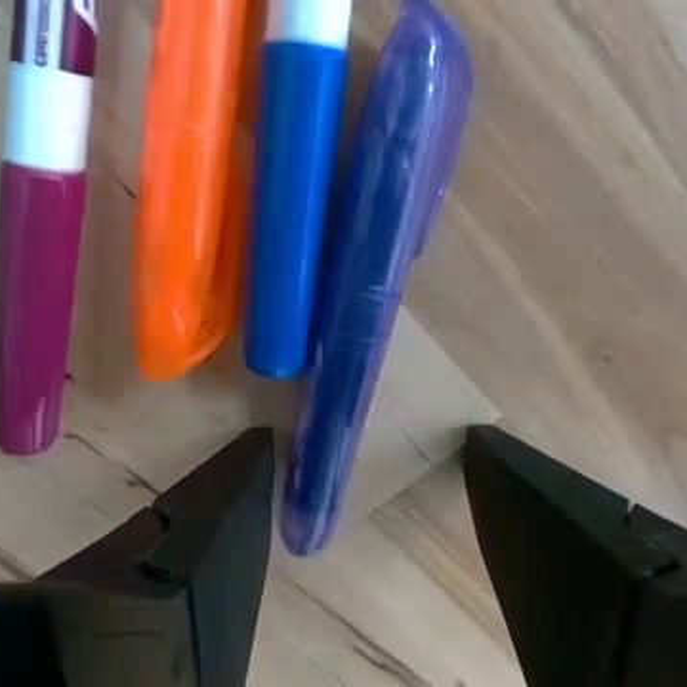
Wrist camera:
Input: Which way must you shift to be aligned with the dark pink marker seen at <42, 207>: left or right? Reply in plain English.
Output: left
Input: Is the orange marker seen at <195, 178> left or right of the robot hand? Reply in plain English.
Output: Left, no doubt.
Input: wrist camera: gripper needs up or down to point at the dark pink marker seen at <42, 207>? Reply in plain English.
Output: Up from the camera's view.
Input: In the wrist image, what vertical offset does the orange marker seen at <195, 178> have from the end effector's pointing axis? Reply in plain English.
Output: Shift 4.7 cm up to line up.
